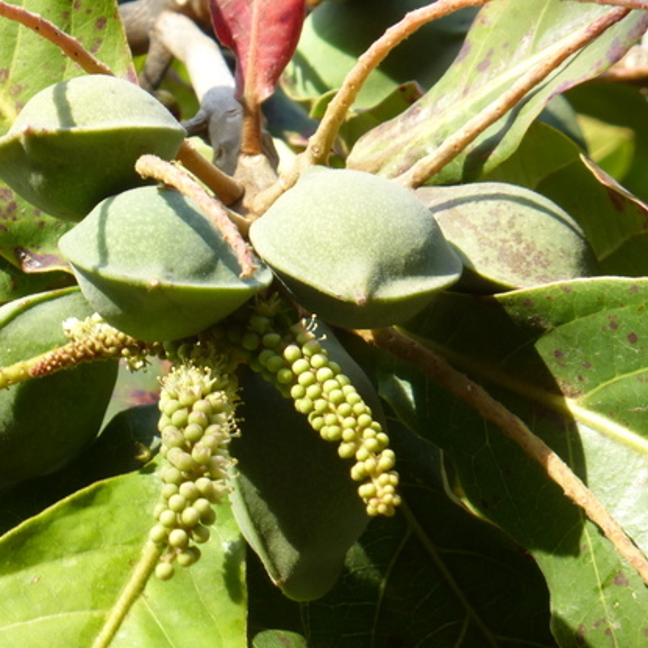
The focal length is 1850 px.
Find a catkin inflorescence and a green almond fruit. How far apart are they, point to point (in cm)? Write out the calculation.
Catkin inflorescence: pixel (191, 452), depth ≈ 31.8 cm
Green almond fruit: pixel (294, 486), depth ≈ 34.4 cm
Offset in the image plane ≈ 2.2 cm
Depth offset = 34.4 − 31.8 = 2.6 cm
Distance = √(offset in the image plane² + depth offset²) = √(2.2² + 2.6²) = 3.4 cm
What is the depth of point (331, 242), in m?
0.32
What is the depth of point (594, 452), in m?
0.36
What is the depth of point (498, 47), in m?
0.40
